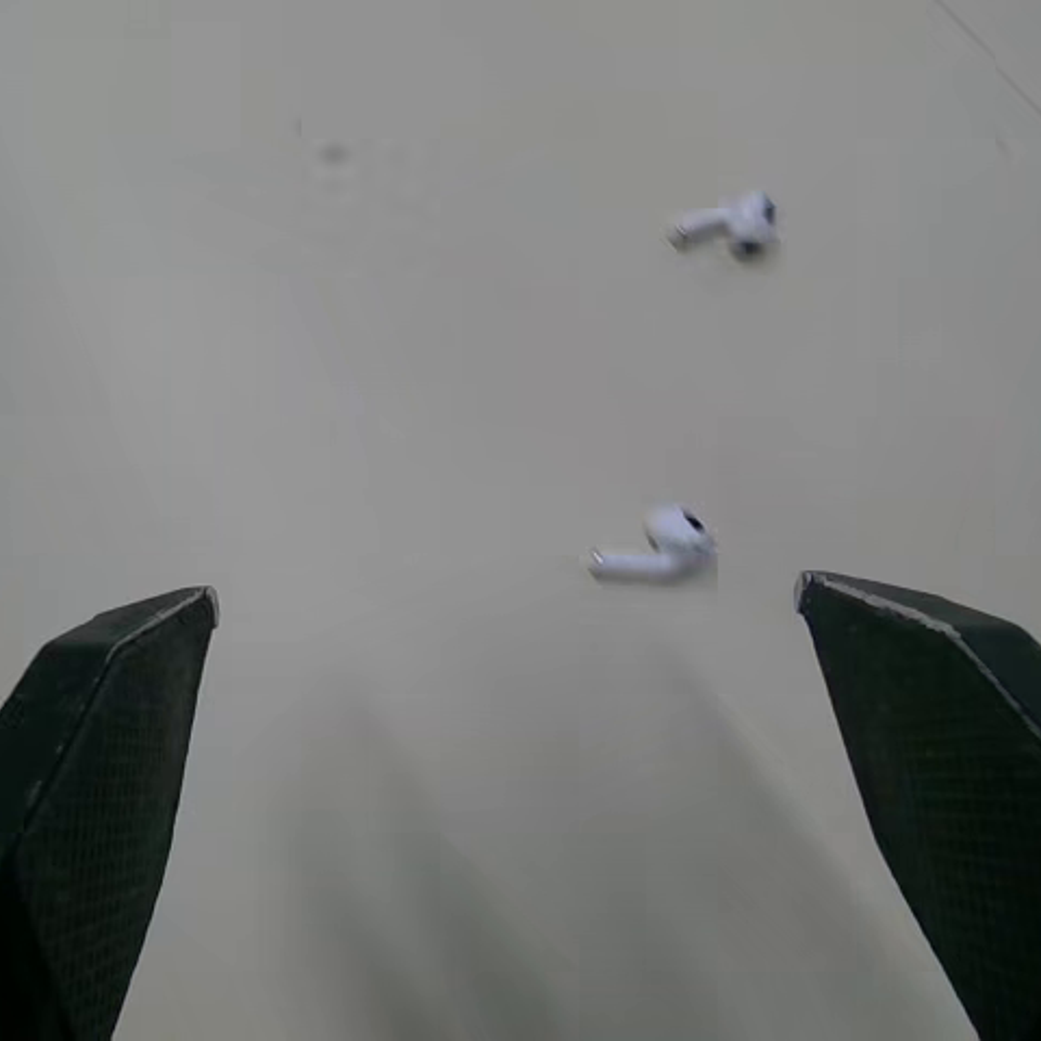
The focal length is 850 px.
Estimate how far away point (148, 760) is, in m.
0.080
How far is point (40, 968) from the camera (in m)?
0.059
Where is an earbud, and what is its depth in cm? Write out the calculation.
Position in the image: (747, 217)
Opposite edges: (677, 249), (774, 218)
Span in the image = √((774 - 677)² + (249 - 218)²) = 102 px
True span ≈ 2.9 cm
Depth = focal length × true span / span in the image = 850 × 2.9 / 102 = 24.2 cm
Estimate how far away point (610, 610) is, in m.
0.196
